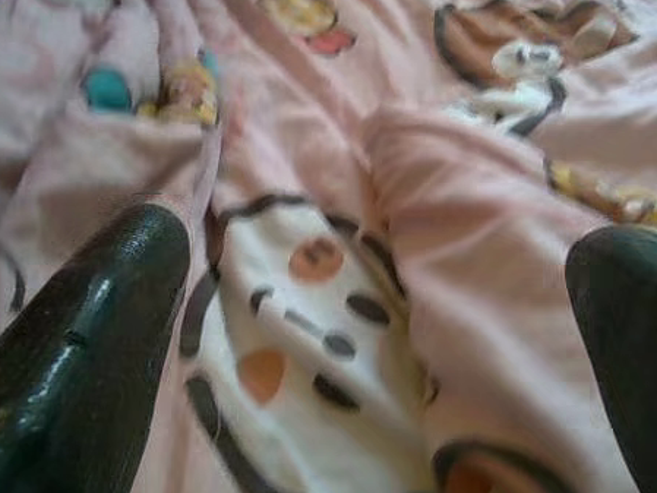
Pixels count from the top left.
Compute the depth of the surface at (432, 204) in camera coordinates. Use inches.
Answer: ~11.5 in
In this photo, does the surface at (397, 148) lie less than 9 in from the point the shot was taken from?
Answer: no
Camera distance of the surface at (284, 347) (inches)?
Answer: ~10.9 in
Need depth of the surface at (651, 463) from the camera. Use inches.
Answer: ~3.1 in
Please report the distance between the lens and the surface at (574, 384). Use inches.
Answer: ~8.6 in
camera to the surface at (631, 385) distance pls
Use inches.
Answer: ~3.3 in
What's the depth to the surface at (332, 449) (inches)?
Answer: ~10.0 in
